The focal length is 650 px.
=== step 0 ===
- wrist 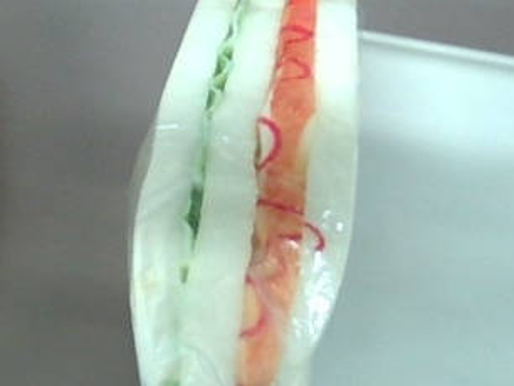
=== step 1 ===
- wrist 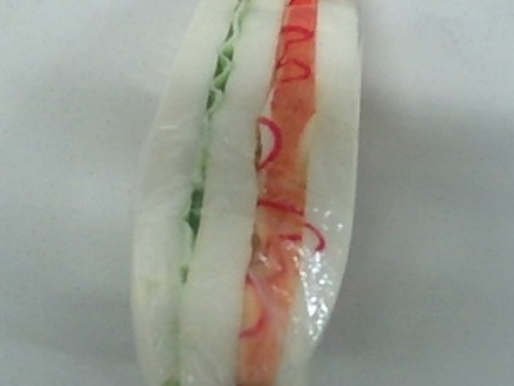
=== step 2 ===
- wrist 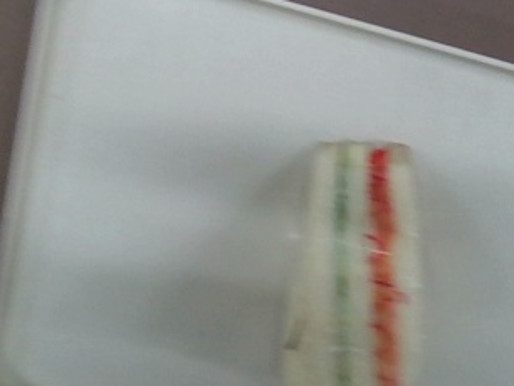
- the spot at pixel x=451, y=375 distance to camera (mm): 381
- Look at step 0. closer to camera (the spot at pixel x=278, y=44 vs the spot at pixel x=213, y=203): spot at pixel x=213, y=203
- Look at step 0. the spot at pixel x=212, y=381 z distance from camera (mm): 131
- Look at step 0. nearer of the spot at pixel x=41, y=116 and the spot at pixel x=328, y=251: spot at pixel x=328, y=251
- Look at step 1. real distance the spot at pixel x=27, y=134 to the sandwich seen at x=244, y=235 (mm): 127
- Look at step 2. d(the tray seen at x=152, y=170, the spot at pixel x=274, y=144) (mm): 67
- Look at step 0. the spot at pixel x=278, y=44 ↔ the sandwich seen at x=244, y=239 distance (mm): 60
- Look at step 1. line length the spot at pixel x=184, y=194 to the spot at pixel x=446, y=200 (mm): 125
